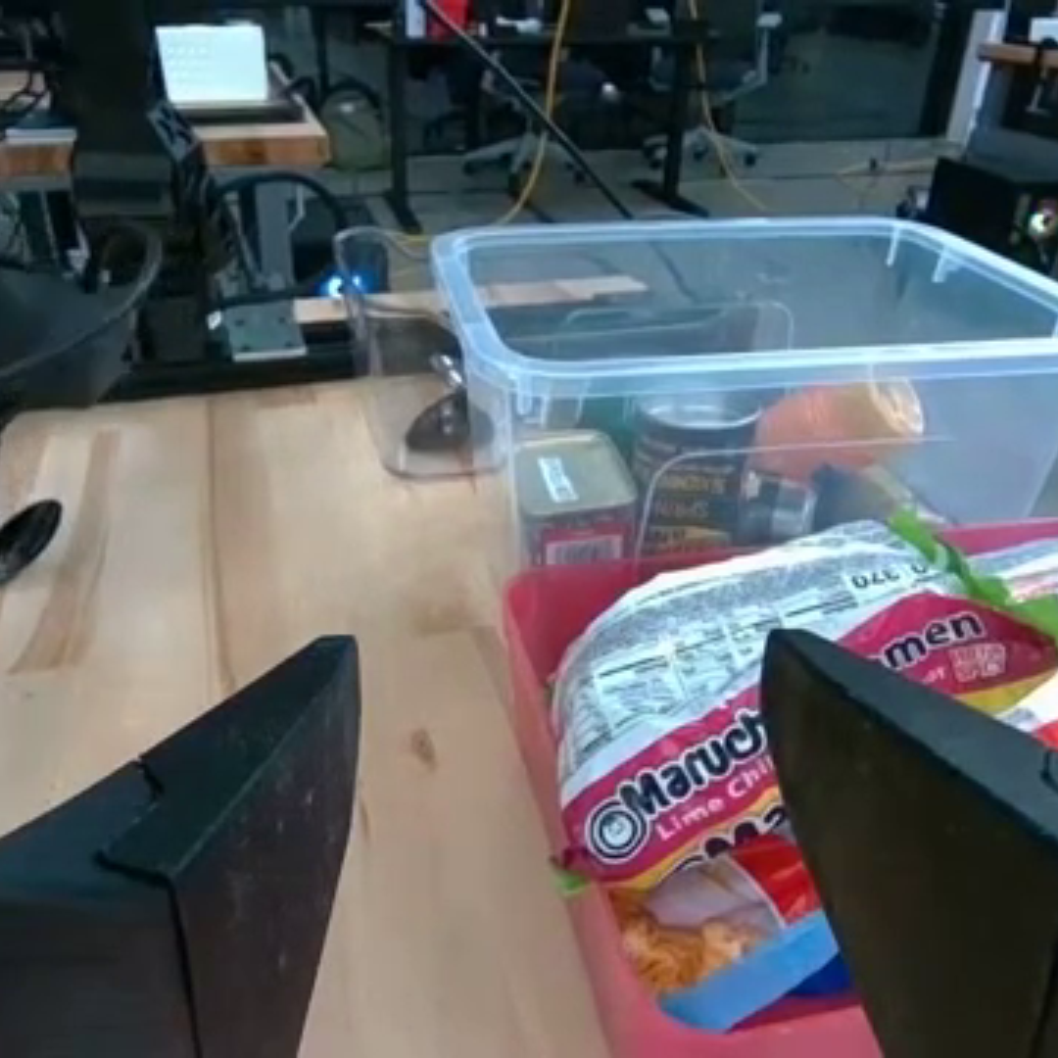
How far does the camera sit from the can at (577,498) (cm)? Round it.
36cm.
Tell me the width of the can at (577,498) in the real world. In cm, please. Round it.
5cm.
